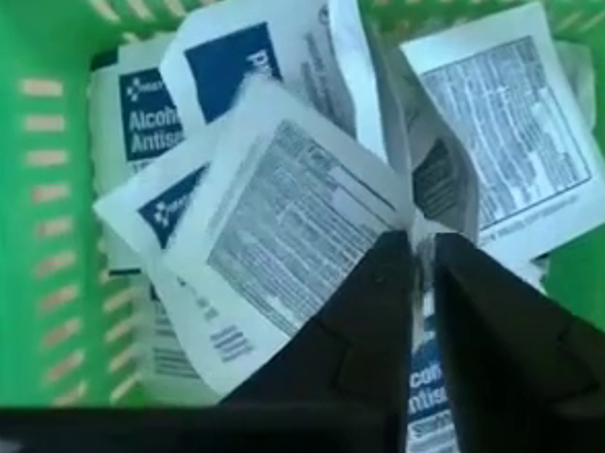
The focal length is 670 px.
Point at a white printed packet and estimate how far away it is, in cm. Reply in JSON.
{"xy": [486, 64], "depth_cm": 13.4}
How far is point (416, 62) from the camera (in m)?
0.13
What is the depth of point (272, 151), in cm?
12.0
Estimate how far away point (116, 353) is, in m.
0.16
